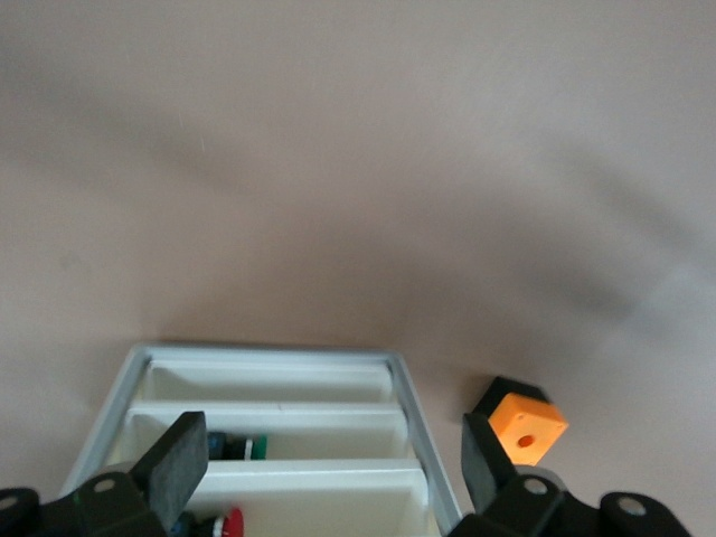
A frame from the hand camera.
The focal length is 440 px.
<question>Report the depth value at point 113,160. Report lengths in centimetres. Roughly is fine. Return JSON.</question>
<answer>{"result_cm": 37}</answer>
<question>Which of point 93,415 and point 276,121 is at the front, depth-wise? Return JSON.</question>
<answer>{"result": "point 276,121"}</answer>
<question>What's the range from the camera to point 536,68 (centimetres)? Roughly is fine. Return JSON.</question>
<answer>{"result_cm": 37}</answer>
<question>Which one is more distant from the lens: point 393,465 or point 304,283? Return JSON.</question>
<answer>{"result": "point 304,283"}</answer>
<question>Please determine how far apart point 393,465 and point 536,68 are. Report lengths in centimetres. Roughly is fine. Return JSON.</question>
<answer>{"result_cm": 36}</answer>
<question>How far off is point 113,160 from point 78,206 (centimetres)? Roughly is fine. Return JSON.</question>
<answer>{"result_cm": 6}</answer>
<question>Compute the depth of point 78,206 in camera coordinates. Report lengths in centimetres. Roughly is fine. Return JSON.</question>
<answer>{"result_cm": 38}</answer>
